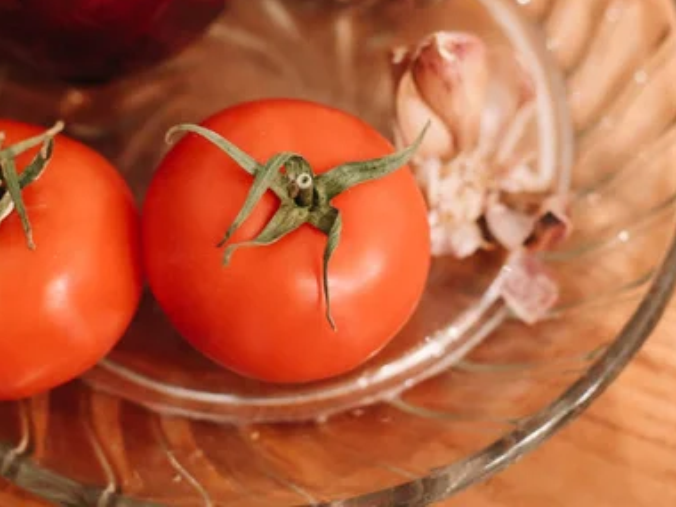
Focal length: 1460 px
Prompt: Tell me the distance from the viewpoint to the tomato stem located at (297, 194). Report lengths in inches.
Response: 12.5 inches

Prompt: Tell me the distance from the viewpoint to the garlic clove located at (454, 80). Report lengths in inches.
Response: 14.4 inches

Prompt: Tell me the distance from the viewpoint to the red tomato located at (285, 271). Report lengths in inches.
Response: 12.5 inches

